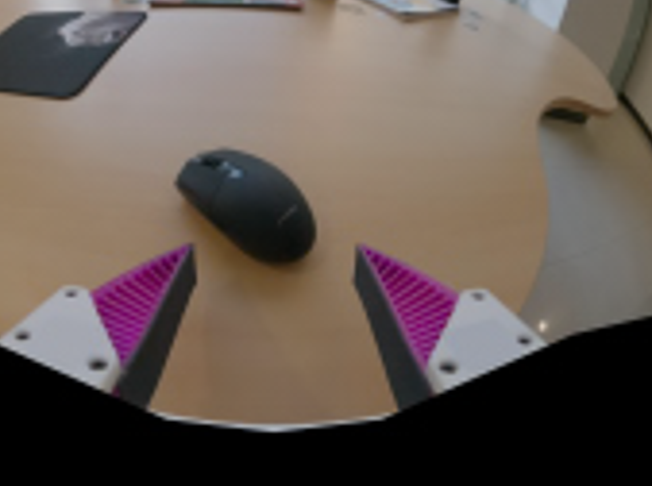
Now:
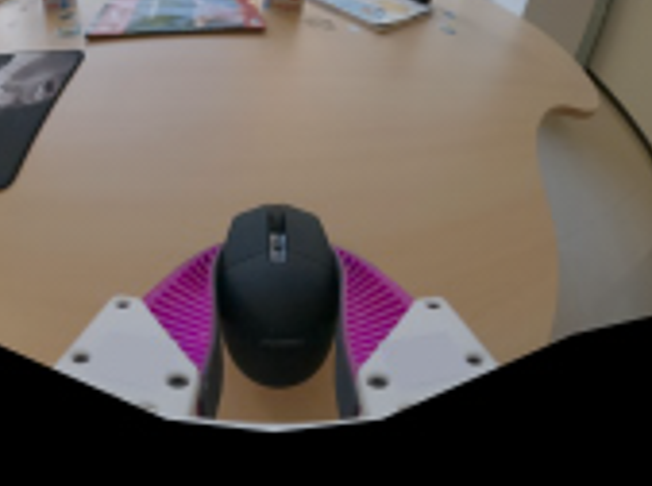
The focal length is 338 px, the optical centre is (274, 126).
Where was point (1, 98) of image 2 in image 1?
[72, 40]
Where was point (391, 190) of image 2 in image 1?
[390, 125]
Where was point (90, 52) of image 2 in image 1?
[152, 15]
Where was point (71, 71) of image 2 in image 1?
[136, 25]
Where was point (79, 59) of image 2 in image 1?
[142, 18]
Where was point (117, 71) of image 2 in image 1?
[175, 28]
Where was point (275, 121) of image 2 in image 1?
[301, 69]
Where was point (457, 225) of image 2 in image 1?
[446, 159]
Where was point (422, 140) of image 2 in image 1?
[425, 97]
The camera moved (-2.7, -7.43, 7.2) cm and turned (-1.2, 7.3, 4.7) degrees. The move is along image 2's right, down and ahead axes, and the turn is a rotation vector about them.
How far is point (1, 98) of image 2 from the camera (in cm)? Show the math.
In image 1: (72, 40)
Lens distortion: too large to triangulate
Estimated depth: about 31.3 cm
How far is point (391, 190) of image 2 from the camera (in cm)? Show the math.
In image 1: (390, 125)
Lens distortion: too large to triangulate
Estimated depth: about 28.6 cm
